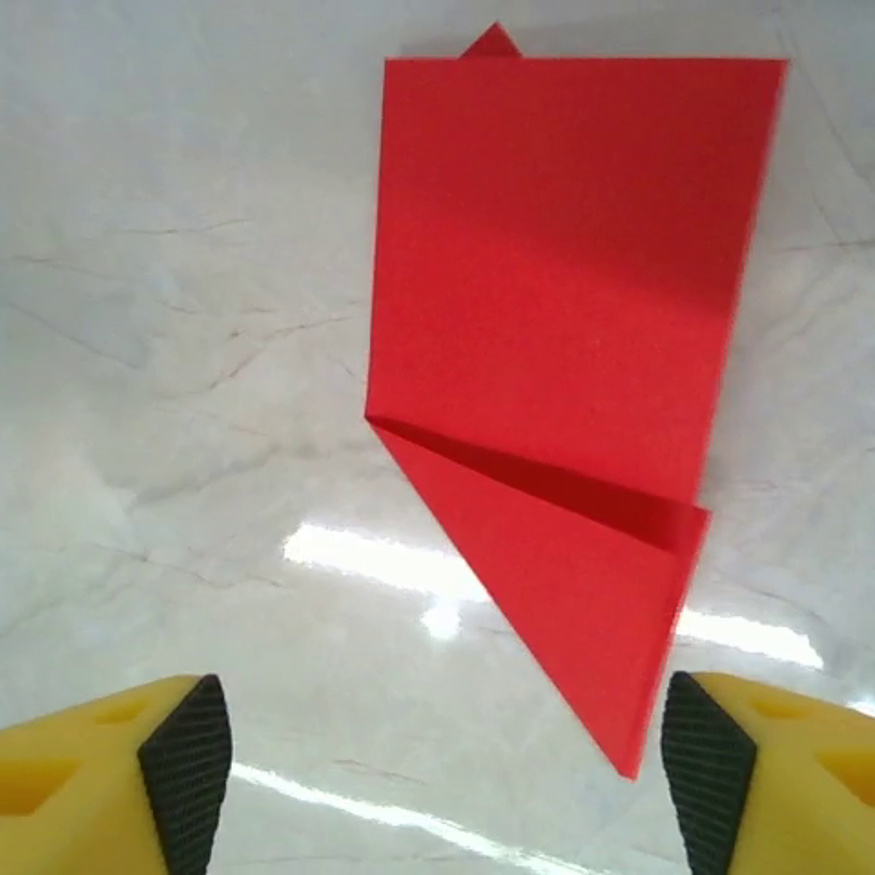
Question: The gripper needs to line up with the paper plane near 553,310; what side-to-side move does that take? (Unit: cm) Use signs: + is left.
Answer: -3

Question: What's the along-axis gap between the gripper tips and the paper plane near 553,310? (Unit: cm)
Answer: 11

